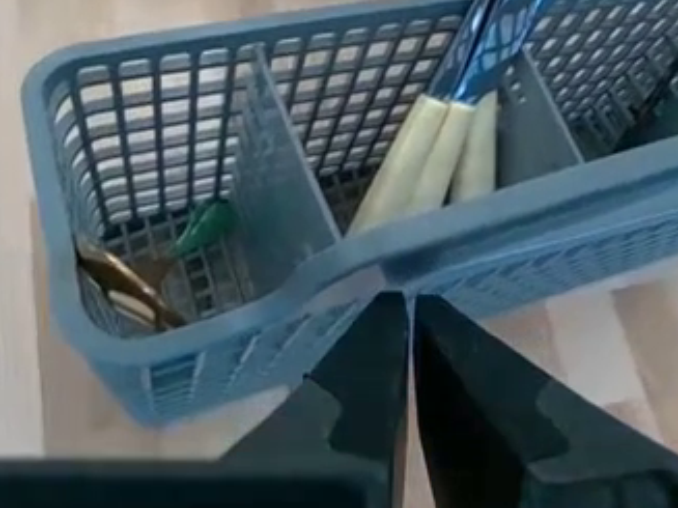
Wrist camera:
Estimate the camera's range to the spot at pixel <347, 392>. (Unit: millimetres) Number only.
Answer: 72
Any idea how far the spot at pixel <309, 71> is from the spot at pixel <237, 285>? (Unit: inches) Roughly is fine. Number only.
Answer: 4
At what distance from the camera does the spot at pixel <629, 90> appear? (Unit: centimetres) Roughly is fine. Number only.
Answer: 32
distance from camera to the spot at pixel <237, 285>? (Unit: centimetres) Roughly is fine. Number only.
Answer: 29
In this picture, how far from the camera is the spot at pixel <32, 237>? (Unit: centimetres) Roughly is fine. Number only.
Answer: 28
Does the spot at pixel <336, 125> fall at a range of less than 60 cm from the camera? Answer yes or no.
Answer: yes
